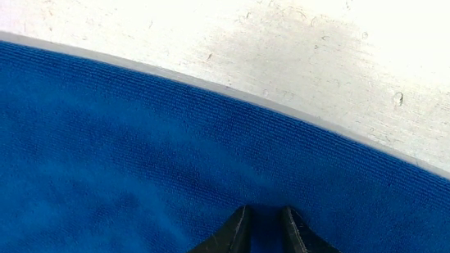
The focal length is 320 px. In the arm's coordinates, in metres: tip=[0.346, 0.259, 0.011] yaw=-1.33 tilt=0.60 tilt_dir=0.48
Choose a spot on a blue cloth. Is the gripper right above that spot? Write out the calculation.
Blue cloth: pixel (126, 164)
Spot straight below the gripper: (267, 210)
Offset right in the picture ~ -0.069 m
Offset up in the picture ~ 0.020 m
Picture right, in the arm's axes = (cos(yaw), sin(yaw)) = (cos(-1.33), sin(-1.33)) = (0.238, -0.971)
Picture up, in the arm's axes = (-sin(yaw), cos(yaw)) = (0.971, 0.238)
Move = offset right * picture right + offset up * picture up = -0.069 * (0.238, -0.971) + 0.020 * (0.971, 0.238) = (0.003, 0.072) m
Target = tip + move = (0.346, 0.259) + (0.003, 0.072) = (0.349, 0.331) m
Length of the move = sqrt(0.003**2 + 0.072**2) = 0.072 m
Lined up (within 0.02 m)? 0.072 >= 0.02, so no
